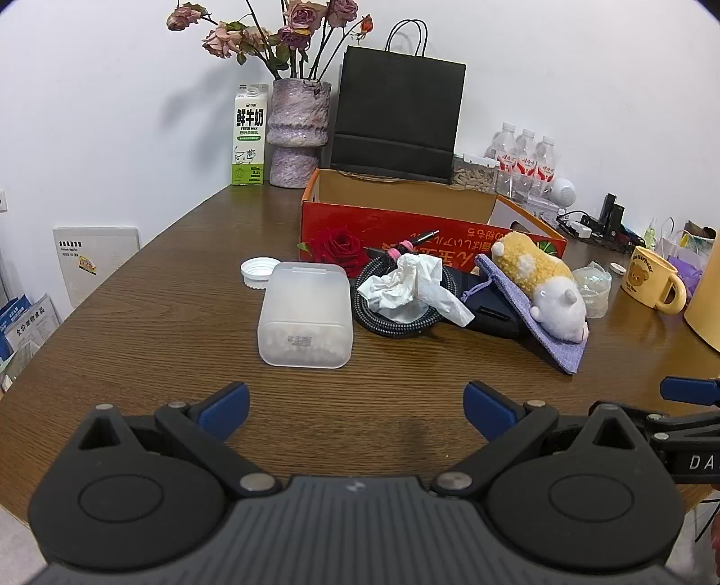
(1) Distance from the spot at pixel 162,333 to the bench located at 180,279? Roughly is fine.
Solution: 9 cm
(2) Distance from the spot at pixel 132,380 to the spot at pixel 408,218? Roughly is fine.
Solution: 30 cm
(3) Distance from the spot at pixel 185,431 to the spot at pixel 575,302? Roughly is fine.
Solution: 31 cm
(4) Distance from the spot at pixel 249,549 to the spot at pixel 580,94? Roughly is fine.
Solution: 106 cm
